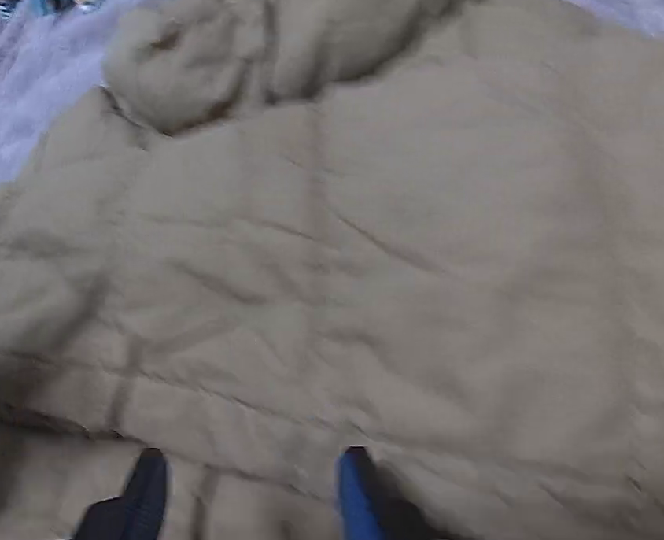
Q1. Which is the more distant of the spot at (603, 228) and the spot at (444, 206)?
A1. The spot at (444, 206)

Q2. Give an estimate of the distance between the spot at (137, 341) and the spot at (598, 412). In m, please.
A2. About 0.165 m

Q3. Quick one: depth of the spot at (598, 412)? In m, please.
A3. About 0.108 m

Q4. which one is more distant the spot at (20, 215) or the spot at (219, 429)
A4. The spot at (20, 215)

Q5. How far off is the spot at (474, 276) from whoever took this picture? In m, please.
A5. About 0.135 m

Q6. Report the depth value at the spot at (137, 341). In m, please.
A6. About 0.181 m

Q7. need distance the spot at (603, 228) to the spot at (474, 276)
In m, please.
A7. About 0.043 m

